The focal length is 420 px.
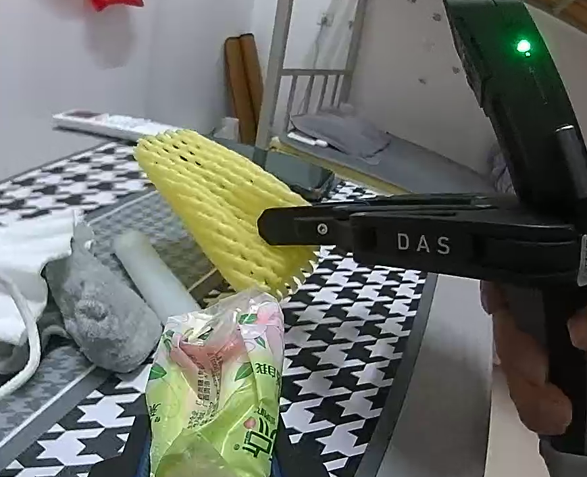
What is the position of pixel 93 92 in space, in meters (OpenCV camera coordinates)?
(-0.719, -0.592, 1.391)

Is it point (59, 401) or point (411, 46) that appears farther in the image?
point (411, 46)

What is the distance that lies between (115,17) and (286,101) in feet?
2.476

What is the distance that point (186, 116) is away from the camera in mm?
2024

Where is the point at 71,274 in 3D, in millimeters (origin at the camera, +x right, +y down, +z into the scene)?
(-106, 15, 180)

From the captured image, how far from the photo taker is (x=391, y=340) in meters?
0.238

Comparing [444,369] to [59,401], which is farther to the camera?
[444,369]

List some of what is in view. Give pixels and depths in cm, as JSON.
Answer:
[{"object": "houndstooth cloth", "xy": [344, 334], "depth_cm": 23.2}, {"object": "white foam tube", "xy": [148, 273], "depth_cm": 22.2}, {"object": "green tissue pack", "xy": [217, 417], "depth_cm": 9.2}]

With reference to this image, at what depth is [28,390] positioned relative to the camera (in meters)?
0.146

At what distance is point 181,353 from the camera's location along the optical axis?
0.111 m

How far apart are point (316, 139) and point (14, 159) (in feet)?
4.227

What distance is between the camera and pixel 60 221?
0.196m

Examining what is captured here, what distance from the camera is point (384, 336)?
241 millimetres

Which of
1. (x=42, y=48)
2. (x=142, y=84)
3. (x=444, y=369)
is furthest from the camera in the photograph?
(x=142, y=84)

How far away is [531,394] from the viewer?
0.503 ft

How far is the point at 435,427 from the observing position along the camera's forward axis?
0.187 m

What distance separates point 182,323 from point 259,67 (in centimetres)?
241.6

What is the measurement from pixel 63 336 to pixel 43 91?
1356 millimetres
